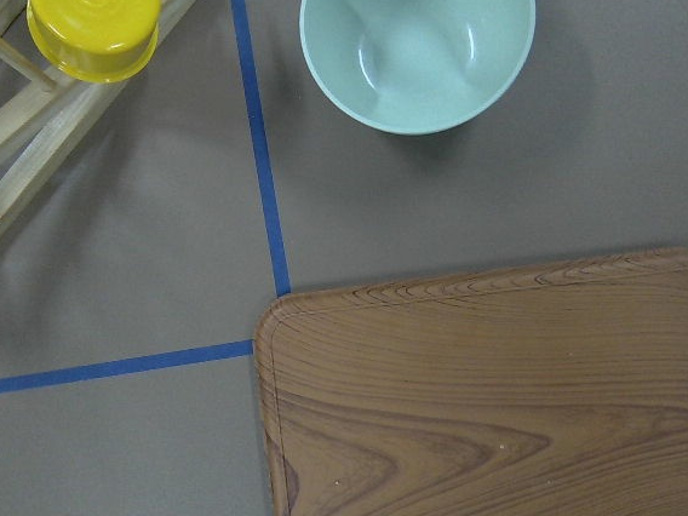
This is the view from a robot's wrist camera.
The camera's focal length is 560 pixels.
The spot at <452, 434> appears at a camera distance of 14 in.
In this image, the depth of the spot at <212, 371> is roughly 15 in.
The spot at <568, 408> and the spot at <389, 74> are 10 in apart.
